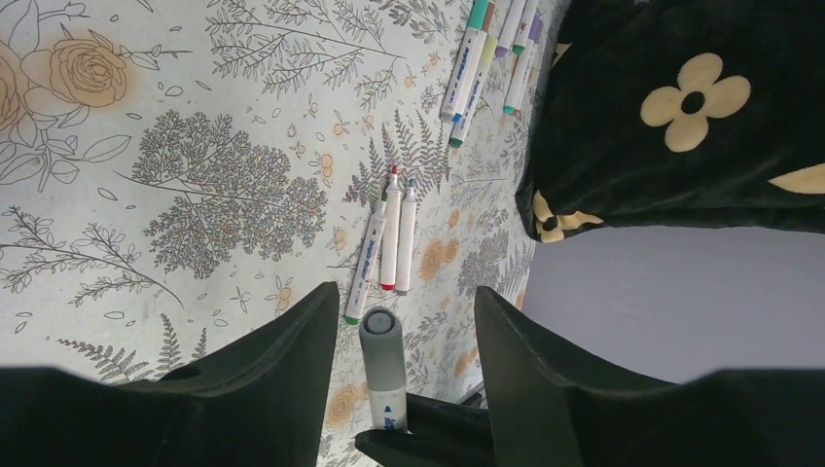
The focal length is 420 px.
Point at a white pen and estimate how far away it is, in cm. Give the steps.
Location: (362, 279)
Edges: (350, 324), (385, 193)
Apparent size = sqrt((385 - 350)**2 + (324 - 193)**2) = 136 px
Real size ~ 11.2 cm
Distance from the camera = focal length * real size / apparent size = 420 * 11.2 / 136 = 34.6 cm
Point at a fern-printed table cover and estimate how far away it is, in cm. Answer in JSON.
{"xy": [213, 121], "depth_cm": 21.8}
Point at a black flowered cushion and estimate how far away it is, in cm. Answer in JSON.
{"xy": [680, 136], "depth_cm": 49.7}
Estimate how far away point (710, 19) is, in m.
0.491
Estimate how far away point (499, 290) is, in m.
0.658
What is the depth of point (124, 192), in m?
0.191
